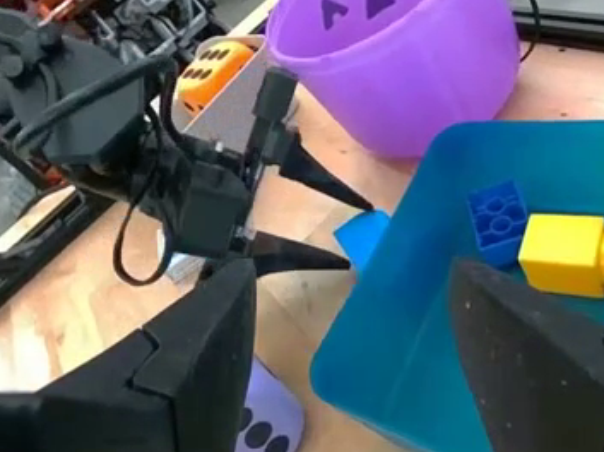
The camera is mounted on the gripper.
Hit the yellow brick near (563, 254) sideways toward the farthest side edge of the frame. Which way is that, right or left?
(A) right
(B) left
B
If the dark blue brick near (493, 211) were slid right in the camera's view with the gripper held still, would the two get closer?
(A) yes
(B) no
B
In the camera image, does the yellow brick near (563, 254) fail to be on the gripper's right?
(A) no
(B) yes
A
